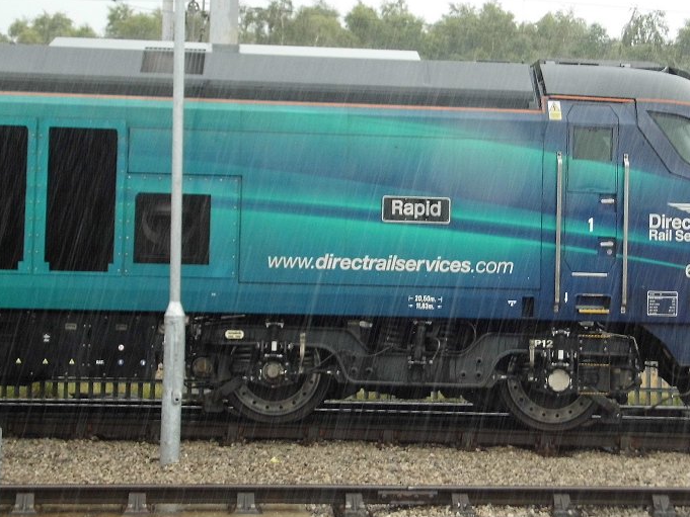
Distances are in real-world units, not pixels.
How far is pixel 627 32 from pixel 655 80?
2487 cm

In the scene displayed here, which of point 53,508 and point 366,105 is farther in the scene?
point 366,105

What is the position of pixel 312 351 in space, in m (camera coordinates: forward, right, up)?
(9.77, -0.32, -0.91)

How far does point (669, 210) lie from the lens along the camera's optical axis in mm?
9335

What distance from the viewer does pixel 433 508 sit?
24.5 feet

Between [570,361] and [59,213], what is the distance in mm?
5085

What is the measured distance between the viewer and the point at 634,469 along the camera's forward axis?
29.1 feet

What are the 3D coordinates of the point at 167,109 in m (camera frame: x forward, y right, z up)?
(9.42, -1.68, 1.41)

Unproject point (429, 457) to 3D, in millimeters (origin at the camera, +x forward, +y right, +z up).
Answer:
(9148, 775, -1831)

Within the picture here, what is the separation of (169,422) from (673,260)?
16.1 ft

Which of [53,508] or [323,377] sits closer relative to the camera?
[53,508]

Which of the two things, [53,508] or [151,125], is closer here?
[53,508]

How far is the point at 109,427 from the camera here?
984 centimetres

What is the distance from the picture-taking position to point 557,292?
9314 mm

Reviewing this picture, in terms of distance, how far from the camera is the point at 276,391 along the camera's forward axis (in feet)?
32.4

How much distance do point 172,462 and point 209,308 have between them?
1488 millimetres

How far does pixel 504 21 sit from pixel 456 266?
30.5 m

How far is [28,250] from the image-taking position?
9.43m

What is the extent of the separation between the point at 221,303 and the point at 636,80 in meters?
4.57

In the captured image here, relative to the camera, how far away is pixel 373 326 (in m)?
9.71

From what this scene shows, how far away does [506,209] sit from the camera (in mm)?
9342
